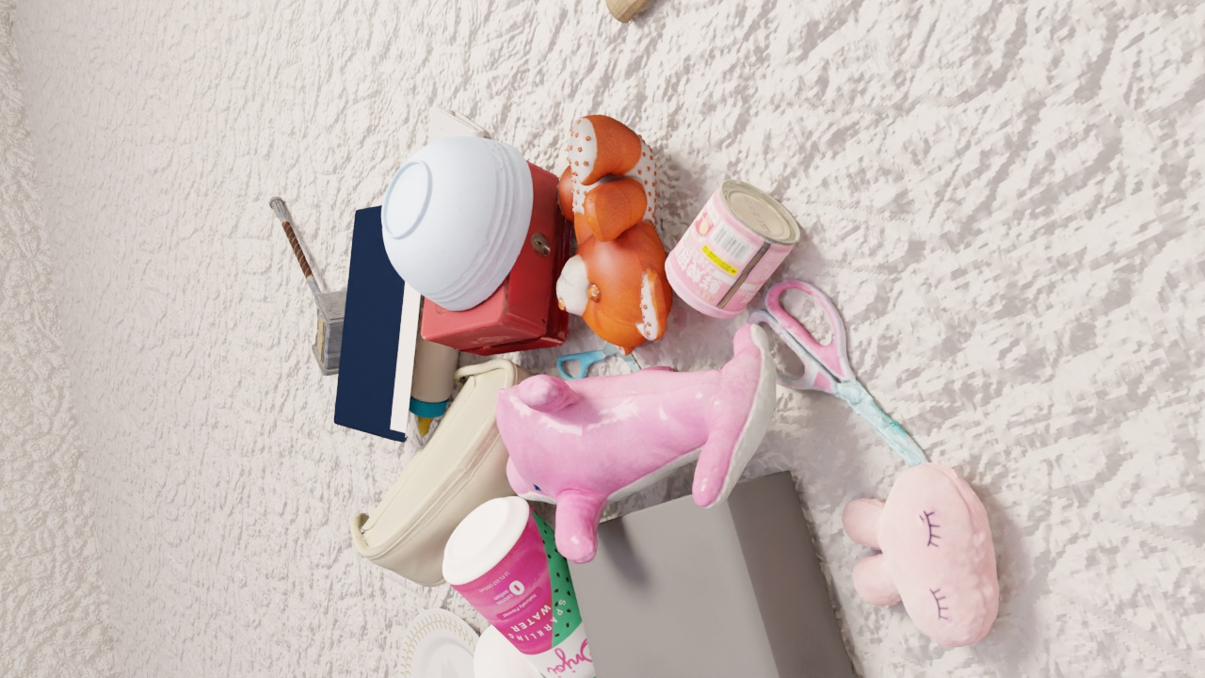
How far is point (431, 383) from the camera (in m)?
0.905
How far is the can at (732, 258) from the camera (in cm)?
60.8
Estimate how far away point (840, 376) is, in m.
0.573
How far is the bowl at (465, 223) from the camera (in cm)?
72.0
